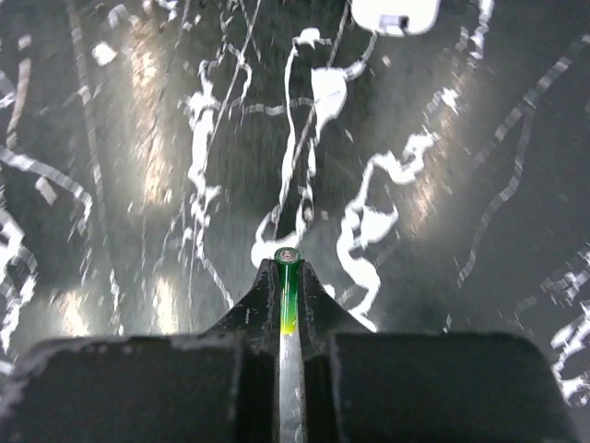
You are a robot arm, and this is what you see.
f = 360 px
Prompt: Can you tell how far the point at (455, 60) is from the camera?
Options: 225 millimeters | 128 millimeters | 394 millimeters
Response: 128 millimeters

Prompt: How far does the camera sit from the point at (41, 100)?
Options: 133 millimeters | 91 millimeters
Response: 133 millimeters

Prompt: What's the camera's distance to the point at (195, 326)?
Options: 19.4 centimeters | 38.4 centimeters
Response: 19.4 centimeters

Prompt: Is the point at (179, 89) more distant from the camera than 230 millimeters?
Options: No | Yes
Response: No

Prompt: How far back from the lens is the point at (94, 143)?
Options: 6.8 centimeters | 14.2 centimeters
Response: 14.2 centimeters

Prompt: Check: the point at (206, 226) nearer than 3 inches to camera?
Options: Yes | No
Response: No

